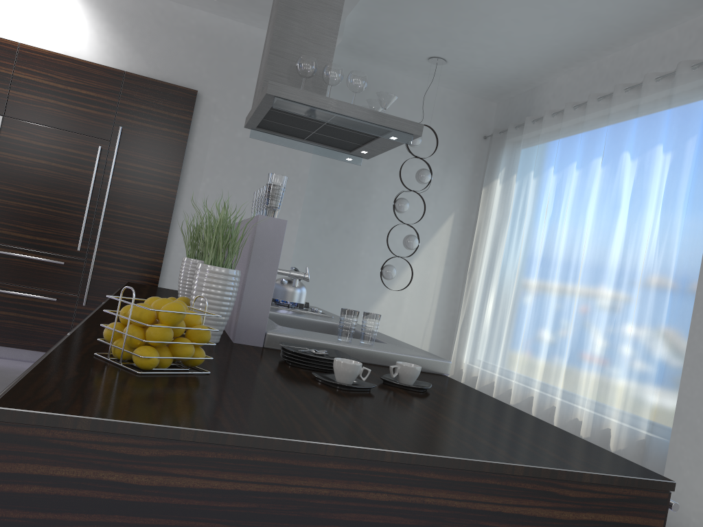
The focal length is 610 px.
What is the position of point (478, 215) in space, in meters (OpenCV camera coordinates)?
(1.44, -0.54, 6.92)

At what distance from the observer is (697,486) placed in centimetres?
353

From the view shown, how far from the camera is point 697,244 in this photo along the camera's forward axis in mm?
3927

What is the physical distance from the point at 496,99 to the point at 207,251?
18.9ft

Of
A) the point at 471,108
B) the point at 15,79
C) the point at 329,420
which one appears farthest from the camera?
the point at 471,108

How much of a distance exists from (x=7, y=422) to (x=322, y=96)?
269 cm

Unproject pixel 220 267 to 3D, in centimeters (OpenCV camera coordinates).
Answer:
(-42, 1, 193)

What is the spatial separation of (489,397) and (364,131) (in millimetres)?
1903

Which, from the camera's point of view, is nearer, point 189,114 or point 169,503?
point 169,503

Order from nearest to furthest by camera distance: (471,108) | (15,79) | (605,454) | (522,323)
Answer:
(605,454) → (15,79) → (522,323) → (471,108)

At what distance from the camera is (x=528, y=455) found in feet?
4.07

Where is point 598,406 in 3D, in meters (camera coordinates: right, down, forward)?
(1.82, 1.06, 4.49)

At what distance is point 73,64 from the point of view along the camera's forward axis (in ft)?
16.2

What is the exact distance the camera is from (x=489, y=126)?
23.2 feet

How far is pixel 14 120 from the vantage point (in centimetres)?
483

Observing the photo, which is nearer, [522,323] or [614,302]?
[614,302]

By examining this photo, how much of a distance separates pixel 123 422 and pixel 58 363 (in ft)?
1.31

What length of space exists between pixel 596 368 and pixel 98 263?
4030 mm

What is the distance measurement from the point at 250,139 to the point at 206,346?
3838mm

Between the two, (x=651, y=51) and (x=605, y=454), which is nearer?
(x=605, y=454)

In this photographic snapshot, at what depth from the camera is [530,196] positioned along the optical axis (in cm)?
588

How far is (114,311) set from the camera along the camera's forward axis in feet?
4.69

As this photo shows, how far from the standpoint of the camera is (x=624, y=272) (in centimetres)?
452
